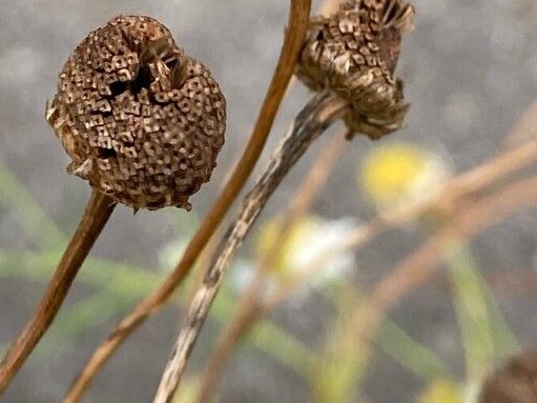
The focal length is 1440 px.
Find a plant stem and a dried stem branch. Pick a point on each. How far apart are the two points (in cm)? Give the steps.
Plant stem: at (226, 193), depth ≈ 6.3 cm
Dried stem branch: at (243, 225), depth ≈ 6.5 cm
Offset in the image plane ≈ 0.2 cm
Depth offset = 6.5 - 6.3 = 0.2 cm
Total distance = √(offset in the image plane² + depth offset²) = √(0.2² + 0.2²) = 0.3 cm
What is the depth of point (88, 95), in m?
0.06
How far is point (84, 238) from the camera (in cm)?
5.9
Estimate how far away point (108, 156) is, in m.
0.06
